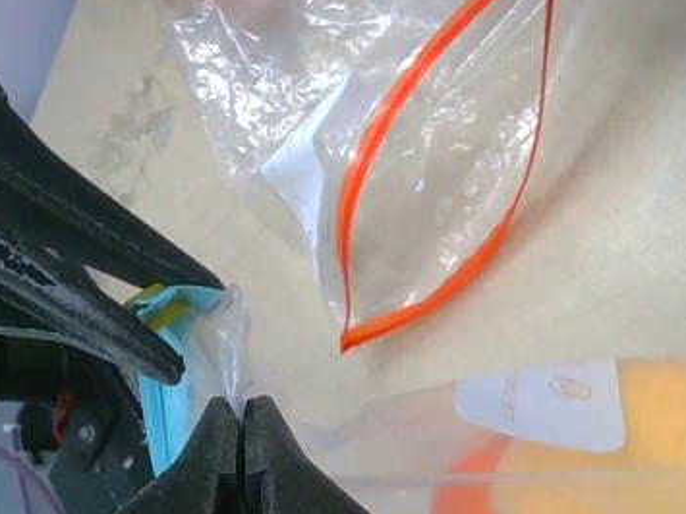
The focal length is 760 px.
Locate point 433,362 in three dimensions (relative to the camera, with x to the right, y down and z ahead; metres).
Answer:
(0.047, 0.055, 0.402)

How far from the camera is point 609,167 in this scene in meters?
0.36

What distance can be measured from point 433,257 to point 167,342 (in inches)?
11.31

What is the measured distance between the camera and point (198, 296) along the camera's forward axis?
0.454ft

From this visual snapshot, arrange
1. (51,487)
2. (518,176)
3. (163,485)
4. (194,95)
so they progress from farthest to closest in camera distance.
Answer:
(51,487) > (194,95) > (518,176) > (163,485)

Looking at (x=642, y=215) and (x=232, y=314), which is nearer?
(x=232, y=314)

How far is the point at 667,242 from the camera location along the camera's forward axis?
0.34m

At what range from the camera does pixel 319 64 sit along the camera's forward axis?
43.7 centimetres

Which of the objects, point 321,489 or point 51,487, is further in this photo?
point 51,487

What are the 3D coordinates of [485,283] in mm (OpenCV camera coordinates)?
(70, 14, 389)

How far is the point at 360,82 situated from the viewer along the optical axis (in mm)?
350

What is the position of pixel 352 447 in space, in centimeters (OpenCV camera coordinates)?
(0.5, 10.6, 41.8)

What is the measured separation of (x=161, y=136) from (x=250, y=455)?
532 mm

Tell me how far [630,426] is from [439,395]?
21.0 cm

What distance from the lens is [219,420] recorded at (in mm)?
123

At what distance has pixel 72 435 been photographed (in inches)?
24.14

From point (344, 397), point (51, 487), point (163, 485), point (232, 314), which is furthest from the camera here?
point (51, 487)

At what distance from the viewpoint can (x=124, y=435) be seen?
0.57m

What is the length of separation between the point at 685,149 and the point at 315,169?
0.16 meters

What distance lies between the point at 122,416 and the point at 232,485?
50.9 centimetres

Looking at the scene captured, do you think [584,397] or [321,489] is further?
[584,397]

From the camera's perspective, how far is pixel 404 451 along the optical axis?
0.39 m

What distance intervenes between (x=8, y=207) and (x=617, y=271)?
0.931 ft
